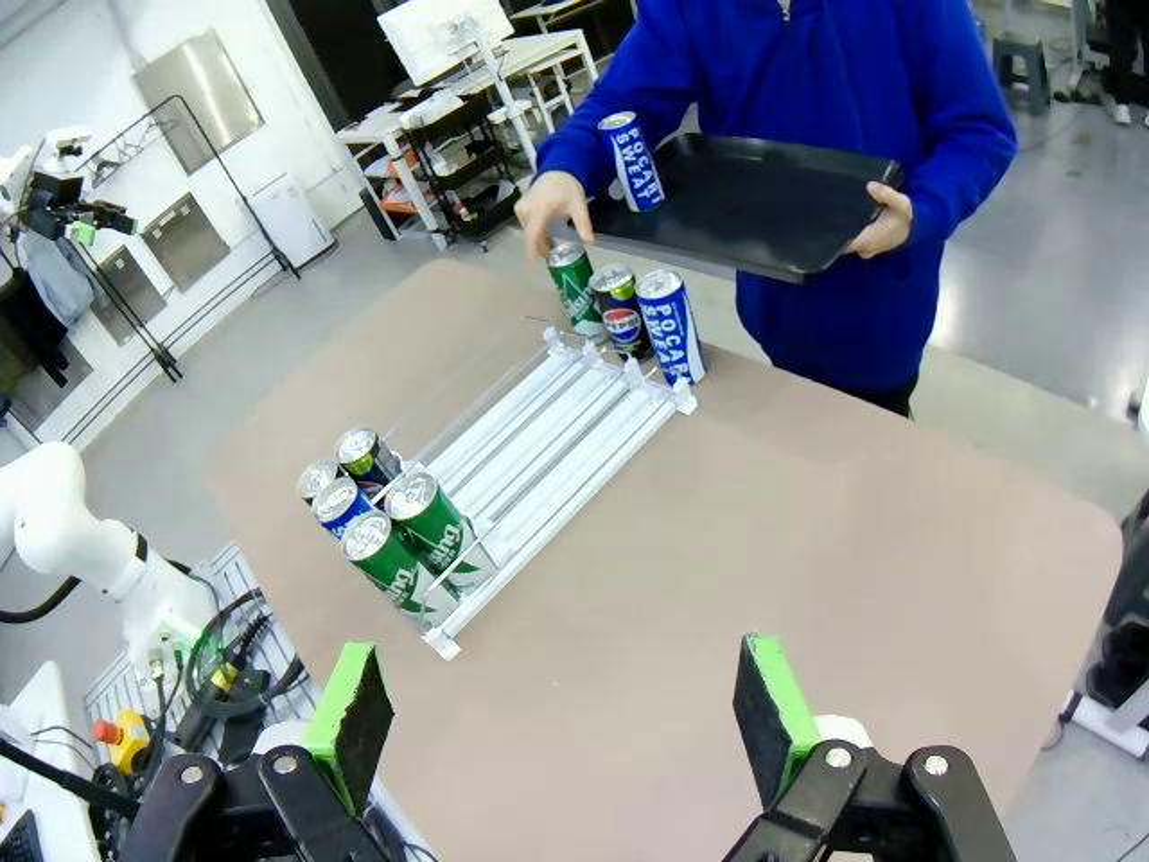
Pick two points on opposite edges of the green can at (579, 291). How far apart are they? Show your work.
Real size: about 13.2 cm
Opposite edges: (560, 243), (598, 338)
Size in the image = sqrt((598 - 560)^2 + (338 - 243)^2) = 102 px
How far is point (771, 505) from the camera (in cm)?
59.3
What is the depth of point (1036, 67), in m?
2.485
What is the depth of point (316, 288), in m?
3.589
